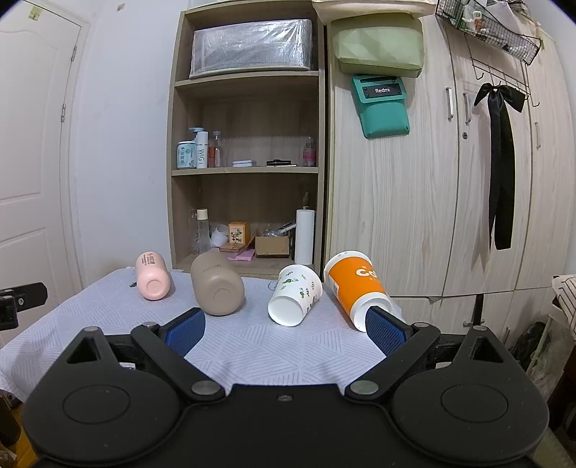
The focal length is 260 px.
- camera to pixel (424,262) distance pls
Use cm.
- approximately 71.8 cm
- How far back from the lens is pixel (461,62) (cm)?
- approximately 53.6 cm
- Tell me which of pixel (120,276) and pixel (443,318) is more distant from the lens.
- pixel (443,318)
